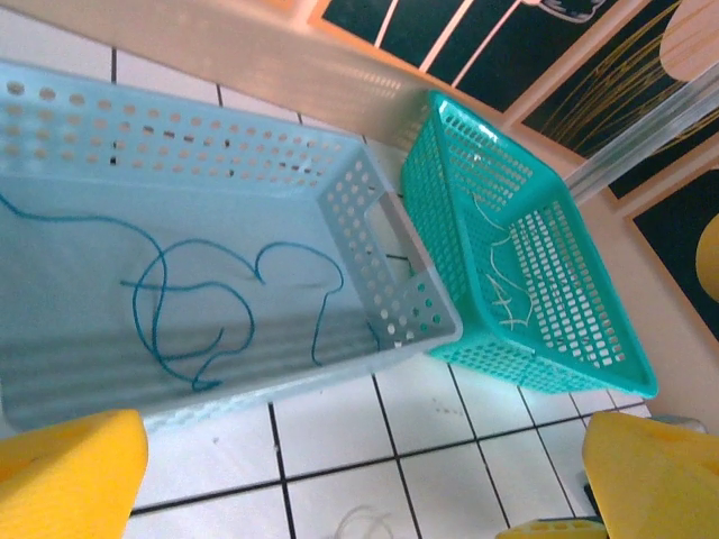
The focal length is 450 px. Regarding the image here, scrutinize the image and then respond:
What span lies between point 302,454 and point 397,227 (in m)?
0.196

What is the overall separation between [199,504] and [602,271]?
19.54 inches

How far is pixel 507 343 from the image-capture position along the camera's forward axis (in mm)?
334

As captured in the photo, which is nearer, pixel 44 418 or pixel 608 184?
pixel 44 418

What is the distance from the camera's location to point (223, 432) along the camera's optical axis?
282 millimetres

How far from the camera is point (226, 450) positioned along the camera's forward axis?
0.277m

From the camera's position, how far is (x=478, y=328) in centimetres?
35.4

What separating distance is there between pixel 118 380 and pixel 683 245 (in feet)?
2.580

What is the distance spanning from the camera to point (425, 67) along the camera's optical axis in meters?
0.528

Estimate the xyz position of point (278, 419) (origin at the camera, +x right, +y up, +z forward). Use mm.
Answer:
(-55, -102, 308)

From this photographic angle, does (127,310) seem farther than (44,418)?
Yes

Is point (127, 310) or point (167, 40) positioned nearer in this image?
point (127, 310)

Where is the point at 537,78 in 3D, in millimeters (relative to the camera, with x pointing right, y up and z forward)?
(240, 258, 586)

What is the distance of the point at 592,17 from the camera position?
526mm

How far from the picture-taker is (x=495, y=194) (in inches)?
25.69

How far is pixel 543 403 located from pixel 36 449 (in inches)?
20.27

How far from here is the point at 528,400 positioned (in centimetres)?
48.8

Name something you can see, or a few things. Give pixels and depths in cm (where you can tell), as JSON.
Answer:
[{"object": "pale blue basket", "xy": [371, 258], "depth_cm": 40.6}, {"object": "pale wire", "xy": [507, 300]}, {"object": "teal mesh basket", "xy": [562, 359]}, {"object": "thin blue cord", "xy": [221, 337]}]
